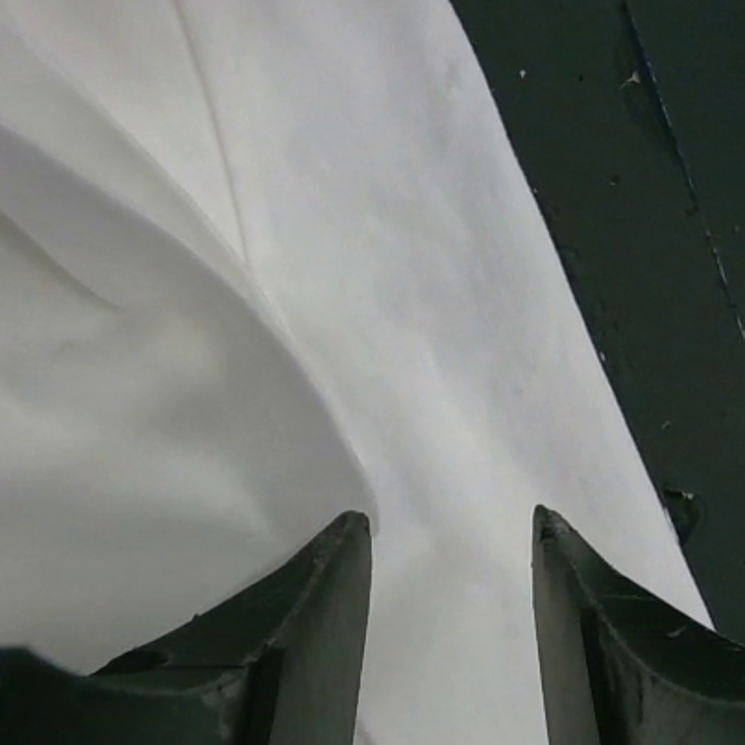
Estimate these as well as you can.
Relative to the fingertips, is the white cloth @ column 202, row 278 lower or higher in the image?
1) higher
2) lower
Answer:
1
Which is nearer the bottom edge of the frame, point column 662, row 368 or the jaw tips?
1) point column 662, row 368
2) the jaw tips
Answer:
2
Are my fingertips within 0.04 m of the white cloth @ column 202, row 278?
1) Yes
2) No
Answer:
2
